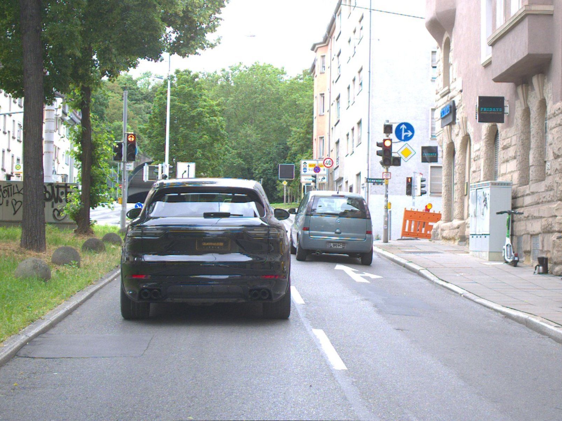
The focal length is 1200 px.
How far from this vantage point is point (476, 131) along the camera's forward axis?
110ft

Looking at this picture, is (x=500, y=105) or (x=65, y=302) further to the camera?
(x=500, y=105)

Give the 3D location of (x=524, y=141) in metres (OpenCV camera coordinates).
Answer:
(5.60, -1.59, 27.80)

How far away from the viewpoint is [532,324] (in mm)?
15930

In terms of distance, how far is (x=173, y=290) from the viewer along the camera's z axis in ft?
43.0

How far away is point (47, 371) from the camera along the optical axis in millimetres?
10065

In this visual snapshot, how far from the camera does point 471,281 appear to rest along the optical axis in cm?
2246

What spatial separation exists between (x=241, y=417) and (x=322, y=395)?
1.07 m

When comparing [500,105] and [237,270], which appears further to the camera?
[500,105]

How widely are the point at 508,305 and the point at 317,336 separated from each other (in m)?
6.19

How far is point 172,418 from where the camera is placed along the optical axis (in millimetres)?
8017

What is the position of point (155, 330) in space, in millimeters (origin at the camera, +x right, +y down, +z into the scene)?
(-1366, 1303, 13105)

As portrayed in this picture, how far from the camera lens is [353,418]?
8.11m

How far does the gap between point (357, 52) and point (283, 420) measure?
6343 cm

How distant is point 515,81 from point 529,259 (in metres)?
4.66

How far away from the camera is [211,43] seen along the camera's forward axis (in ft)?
95.0

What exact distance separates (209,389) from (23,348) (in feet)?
8.51

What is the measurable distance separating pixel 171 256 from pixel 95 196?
17.3 meters

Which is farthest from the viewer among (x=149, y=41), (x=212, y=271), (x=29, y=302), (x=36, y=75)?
(x=149, y=41)

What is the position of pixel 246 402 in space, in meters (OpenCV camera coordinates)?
(-0.25, 1.37, 8.61)

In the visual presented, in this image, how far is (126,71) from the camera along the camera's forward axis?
27531 mm

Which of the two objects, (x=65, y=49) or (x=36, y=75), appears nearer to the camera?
(x=36, y=75)

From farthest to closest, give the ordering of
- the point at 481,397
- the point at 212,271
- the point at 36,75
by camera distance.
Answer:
the point at 36,75
the point at 212,271
the point at 481,397
